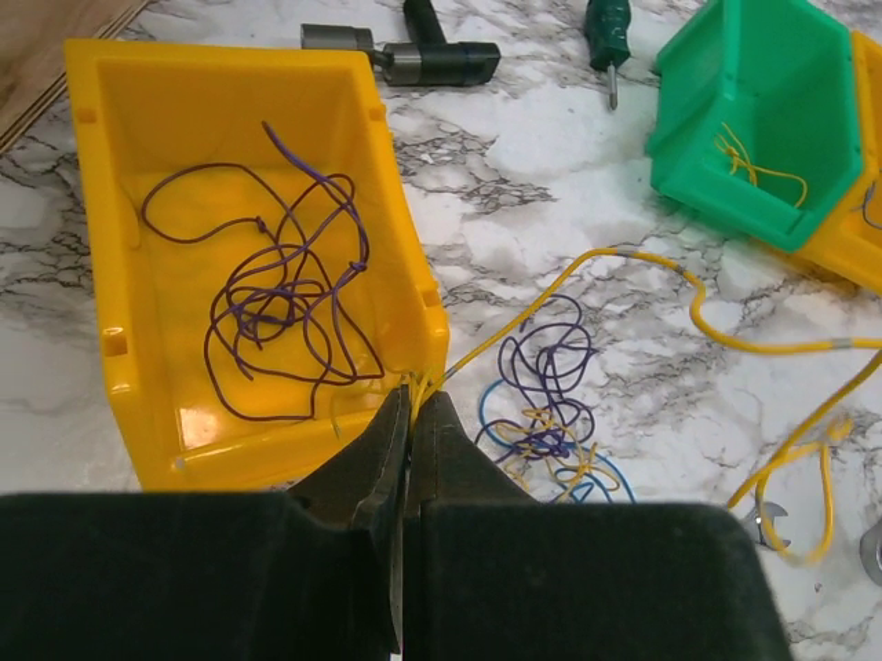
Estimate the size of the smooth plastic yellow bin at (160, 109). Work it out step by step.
True size ~ 18.1 cm
Edges: (239, 48), (291, 478)
Size in pixels = sqrt((291 - 239)**2 + (478 - 48)**2) = 433 px
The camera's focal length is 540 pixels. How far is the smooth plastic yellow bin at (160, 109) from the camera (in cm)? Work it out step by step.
Depth = focal length * true size / size in pixels = 540 * 18.1 / 433 = 22.6 cm
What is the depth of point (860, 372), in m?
0.406
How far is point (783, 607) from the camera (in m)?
0.327
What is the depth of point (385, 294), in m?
0.250
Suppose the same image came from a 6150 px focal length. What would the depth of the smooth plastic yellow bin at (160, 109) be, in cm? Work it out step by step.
Depth = focal length * true size / size in pixels = 6150 * 18.1 / 433 = 257.1 cm
